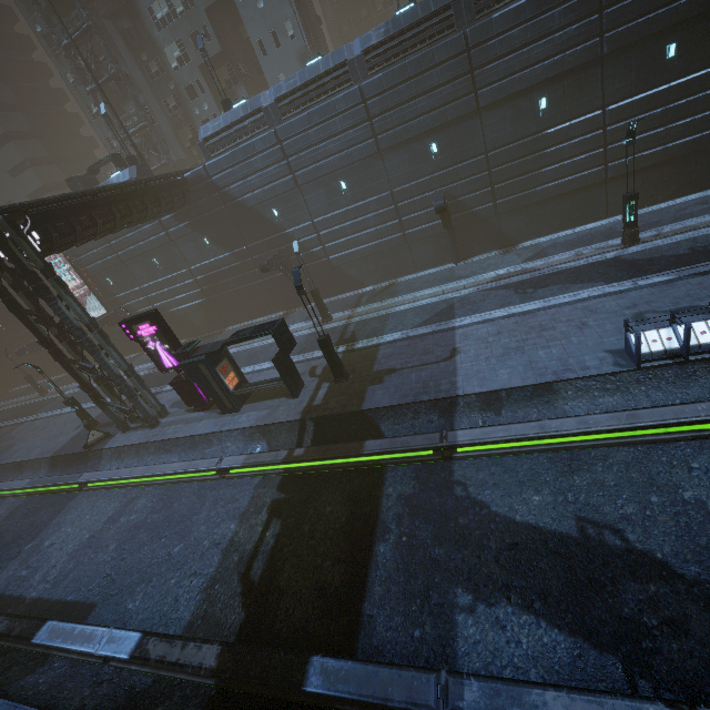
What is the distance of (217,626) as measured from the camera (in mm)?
10336

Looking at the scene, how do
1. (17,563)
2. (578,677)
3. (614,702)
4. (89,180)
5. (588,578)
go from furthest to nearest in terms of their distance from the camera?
(89,180) > (17,563) > (588,578) > (578,677) > (614,702)

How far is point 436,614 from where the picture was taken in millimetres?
8586

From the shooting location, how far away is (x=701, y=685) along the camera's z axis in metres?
6.23

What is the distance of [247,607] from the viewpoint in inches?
412

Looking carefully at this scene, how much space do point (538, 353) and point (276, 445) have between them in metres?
11.6

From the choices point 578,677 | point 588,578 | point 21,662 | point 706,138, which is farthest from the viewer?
point 706,138

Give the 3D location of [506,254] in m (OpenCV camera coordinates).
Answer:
(9.73, -6.45, 22.81)

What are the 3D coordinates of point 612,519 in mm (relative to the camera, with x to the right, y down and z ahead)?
(6460, 4126, 8891)

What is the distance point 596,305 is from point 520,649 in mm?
12784

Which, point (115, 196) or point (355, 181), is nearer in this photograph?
point (115, 196)

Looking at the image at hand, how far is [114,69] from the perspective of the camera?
3312 centimetres

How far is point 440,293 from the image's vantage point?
21.4 metres

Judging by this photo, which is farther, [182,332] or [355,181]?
[182,332]

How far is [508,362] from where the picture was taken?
1376 cm

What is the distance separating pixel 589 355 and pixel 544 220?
1382 cm

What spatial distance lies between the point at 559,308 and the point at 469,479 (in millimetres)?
9020

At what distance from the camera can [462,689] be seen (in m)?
6.75

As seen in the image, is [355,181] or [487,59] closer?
[487,59]

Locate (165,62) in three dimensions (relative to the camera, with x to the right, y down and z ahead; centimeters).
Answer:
(-1835, -2836, 3444)

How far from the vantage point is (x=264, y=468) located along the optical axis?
1516cm

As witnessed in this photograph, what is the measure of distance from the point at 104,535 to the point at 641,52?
3429 cm

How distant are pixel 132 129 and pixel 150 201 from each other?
79.8 feet
